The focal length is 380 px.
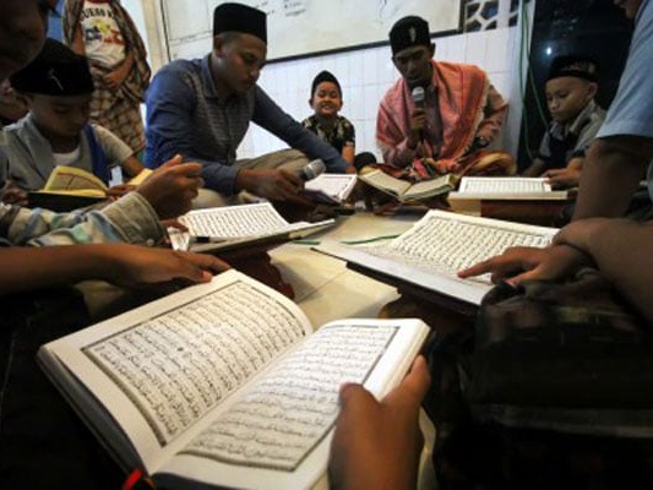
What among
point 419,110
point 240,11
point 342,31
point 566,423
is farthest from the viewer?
point 342,31

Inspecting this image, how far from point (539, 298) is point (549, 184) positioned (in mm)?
856

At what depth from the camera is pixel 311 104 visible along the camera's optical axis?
7.32ft

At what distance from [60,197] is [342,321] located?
0.66 metres

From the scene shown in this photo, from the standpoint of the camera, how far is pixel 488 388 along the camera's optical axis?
0.26m

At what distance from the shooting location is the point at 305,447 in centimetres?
26

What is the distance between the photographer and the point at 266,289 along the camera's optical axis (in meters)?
0.50

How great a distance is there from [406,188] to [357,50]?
1.33m

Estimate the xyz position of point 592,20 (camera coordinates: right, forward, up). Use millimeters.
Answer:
(1114, 1539, 942)

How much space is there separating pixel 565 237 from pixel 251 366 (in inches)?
15.1

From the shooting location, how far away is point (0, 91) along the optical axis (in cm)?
152

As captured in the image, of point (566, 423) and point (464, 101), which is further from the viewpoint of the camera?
point (464, 101)

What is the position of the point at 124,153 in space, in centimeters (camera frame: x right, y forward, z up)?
(-78, 149, 35)

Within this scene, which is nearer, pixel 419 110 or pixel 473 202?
pixel 473 202

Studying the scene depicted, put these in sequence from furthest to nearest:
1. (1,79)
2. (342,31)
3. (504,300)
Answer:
(342,31), (1,79), (504,300)

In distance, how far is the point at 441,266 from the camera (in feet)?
1.80

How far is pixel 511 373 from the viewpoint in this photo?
26 centimetres

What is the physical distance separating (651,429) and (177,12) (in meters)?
3.32

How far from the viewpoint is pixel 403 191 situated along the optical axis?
3.93 feet

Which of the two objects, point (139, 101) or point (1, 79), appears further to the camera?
point (139, 101)

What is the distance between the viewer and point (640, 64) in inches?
19.5

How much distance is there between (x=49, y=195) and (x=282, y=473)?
758mm

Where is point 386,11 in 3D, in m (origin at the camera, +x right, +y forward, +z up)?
(0.32, 1.99, 1.24)
